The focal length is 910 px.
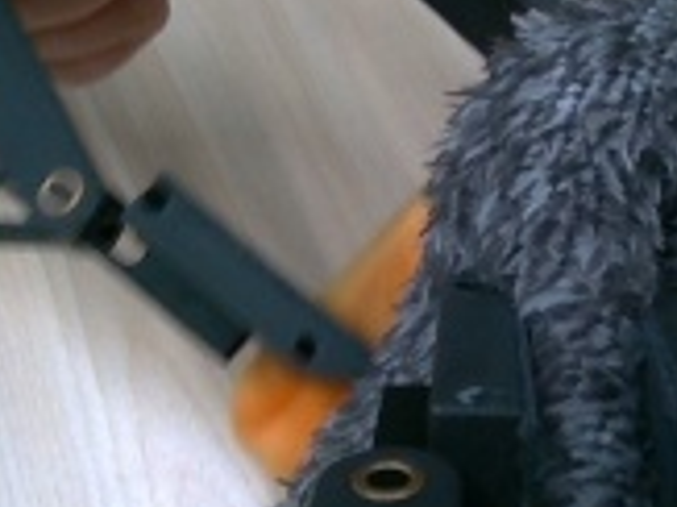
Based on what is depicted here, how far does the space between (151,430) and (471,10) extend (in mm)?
129

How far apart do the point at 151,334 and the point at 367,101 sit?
8.9cm

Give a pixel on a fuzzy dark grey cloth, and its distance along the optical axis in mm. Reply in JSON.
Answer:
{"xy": [616, 189], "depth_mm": 93}

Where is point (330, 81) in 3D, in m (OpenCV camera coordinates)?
(-0.001, -0.051, 0.270)

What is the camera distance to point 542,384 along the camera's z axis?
0.279 feet

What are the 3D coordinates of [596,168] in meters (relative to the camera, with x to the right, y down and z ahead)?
(0.028, -0.009, 0.094)

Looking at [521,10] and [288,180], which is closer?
[521,10]

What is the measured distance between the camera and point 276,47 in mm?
280

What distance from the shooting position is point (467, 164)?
10.4cm

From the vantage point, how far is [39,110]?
124 mm

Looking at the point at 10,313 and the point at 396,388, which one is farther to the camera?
the point at 10,313

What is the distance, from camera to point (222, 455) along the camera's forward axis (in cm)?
21.5

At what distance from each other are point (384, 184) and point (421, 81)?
0.125ft

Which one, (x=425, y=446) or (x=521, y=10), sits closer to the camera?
(x=425, y=446)

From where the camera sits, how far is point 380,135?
0.843 ft

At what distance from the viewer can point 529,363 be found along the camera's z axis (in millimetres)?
83

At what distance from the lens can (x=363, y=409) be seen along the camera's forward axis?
9.3cm

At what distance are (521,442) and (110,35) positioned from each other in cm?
13.6
